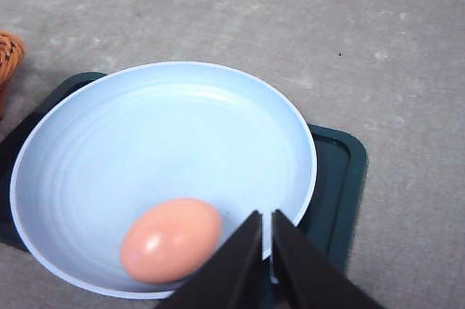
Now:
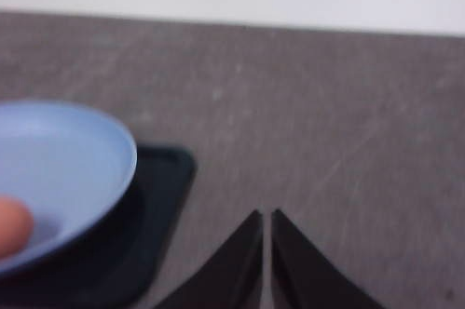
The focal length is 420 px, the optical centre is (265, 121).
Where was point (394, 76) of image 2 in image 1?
out of view
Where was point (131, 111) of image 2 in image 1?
[290, 70]
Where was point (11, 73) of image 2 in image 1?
[164, 2]
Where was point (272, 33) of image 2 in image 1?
out of view
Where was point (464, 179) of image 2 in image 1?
out of view
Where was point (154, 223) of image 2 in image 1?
[333, 235]
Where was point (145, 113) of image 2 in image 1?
[305, 74]
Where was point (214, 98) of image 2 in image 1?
[379, 61]
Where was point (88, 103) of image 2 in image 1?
[244, 54]
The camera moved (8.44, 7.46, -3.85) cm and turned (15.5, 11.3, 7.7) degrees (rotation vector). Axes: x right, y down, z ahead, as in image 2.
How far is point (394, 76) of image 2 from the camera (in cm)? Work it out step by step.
In image 1: out of view, so can't triangulate
Estimated depth ~ 55.5 cm
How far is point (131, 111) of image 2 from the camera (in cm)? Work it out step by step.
In image 1: (290, 70)
Lens distortion: small
Corrected for the turn = (290, 70) rotated by (-15.5, -11.3, -7.7) degrees = (207, 187)
Shift in x = 207 - 131 = 76 px
Pixels from centre = 207 - 265 = -58 px
Depth = (focal length * move right - pixels from centre * move ahead) / shift = (420 * 8.44 - (-58) * (-3.85)) / 76 = (3544.8 - 223.3) / 76 = 3321.5 / 76 = 43.7 cm
